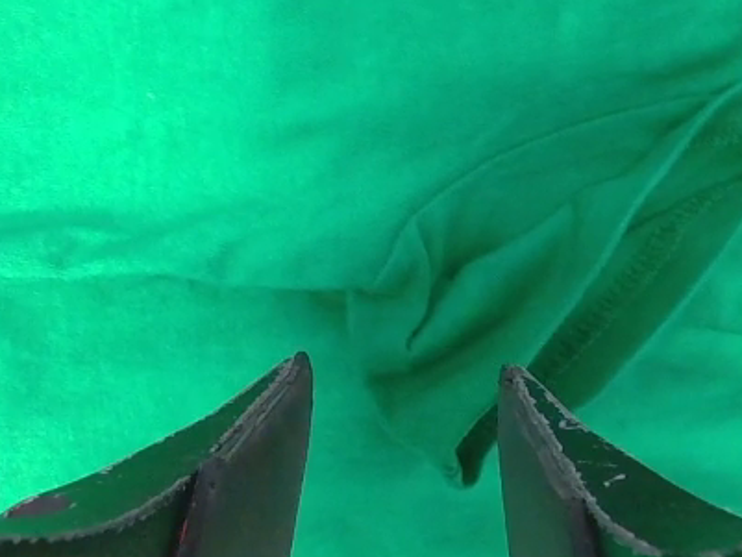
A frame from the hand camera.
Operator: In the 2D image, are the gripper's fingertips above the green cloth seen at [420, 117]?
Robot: no
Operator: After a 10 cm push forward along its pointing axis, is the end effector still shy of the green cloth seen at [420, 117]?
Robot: no
